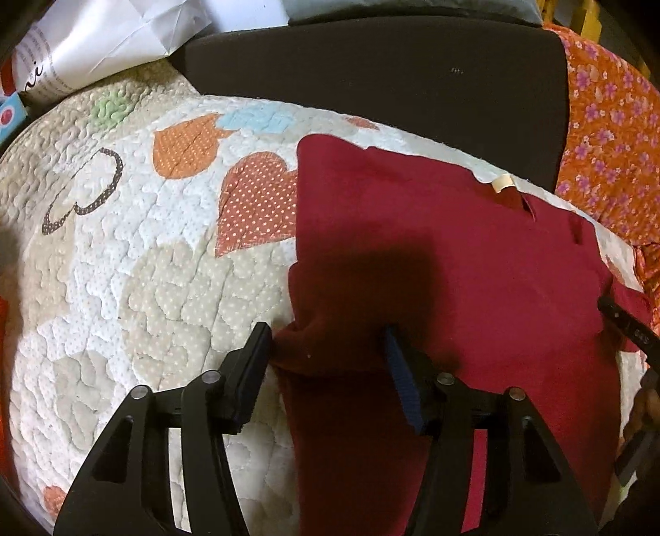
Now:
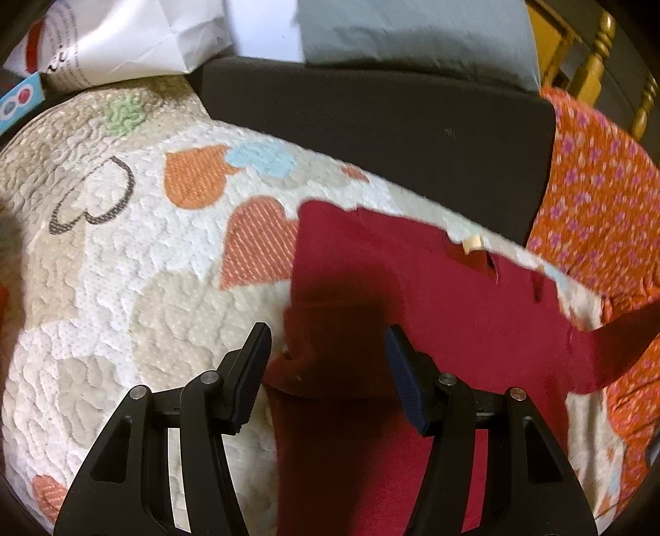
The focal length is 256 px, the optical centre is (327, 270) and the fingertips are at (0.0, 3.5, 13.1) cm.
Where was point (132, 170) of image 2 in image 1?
[121, 155]
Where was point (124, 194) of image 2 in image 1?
[113, 179]
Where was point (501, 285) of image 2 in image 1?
[538, 226]
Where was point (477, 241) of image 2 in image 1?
[508, 179]
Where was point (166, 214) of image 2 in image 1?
[156, 188]
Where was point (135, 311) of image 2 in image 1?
[125, 295]
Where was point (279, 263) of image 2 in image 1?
[284, 218]
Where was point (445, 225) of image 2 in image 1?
[469, 167]
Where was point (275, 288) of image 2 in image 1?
[279, 246]
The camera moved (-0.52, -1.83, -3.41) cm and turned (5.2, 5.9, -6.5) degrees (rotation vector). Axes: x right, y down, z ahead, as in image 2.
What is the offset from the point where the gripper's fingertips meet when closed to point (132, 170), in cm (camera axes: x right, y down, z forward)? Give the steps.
Match in image 1: (121, 155)
Lens distortion: too large to triangulate
Depth ≈ 20.4 cm
Right of the camera ≈ -21.3 cm
Down from the camera ≈ -11.0 cm
From the fingertips = (right, down, depth) - fingertips = (-21.3, -11.0, 20.4) - (0.0, 3.5, 13.1) = (-21.3, -14.5, 7.3) cm
Is that point where the fingertips would close? no
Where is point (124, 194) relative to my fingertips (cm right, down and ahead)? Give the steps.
Match in image 1: (113, 179)
Lens distortion: too large to triangulate
Depth ≈ 18.6 cm
Right of the camera ≈ -20.0 cm
Down from the camera ≈ -7.4 cm
From the fingertips = (right, down, depth) - fingertips = (-20.0, -7.4, 18.6) - (0.0, 3.5, 13.1) = (-20.0, -10.9, 5.5) cm
Is that point where the fingertips would close? no
